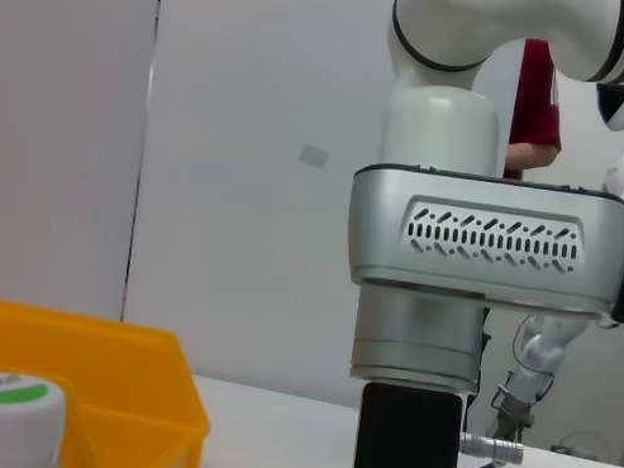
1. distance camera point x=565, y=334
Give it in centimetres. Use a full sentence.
The depth of point x=565, y=334 is 189.0 centimetres.
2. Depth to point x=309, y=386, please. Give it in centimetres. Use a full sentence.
Point x=309, y=386 appears at a camera distance of 86.0 centimetres.
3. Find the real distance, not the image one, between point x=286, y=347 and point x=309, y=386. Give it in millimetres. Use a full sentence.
Going straight from point x=286, y=347 to point x=309, y=386 covers 51 millimetres.
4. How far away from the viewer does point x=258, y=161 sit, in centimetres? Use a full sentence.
The range from the camera to point x=258, y=161 is 85.3 centimetres.
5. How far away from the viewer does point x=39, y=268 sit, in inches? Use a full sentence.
Point x=39, y=268 lies at roughly 28.9 inches from the camera.
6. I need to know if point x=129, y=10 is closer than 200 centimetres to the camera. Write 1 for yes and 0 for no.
1
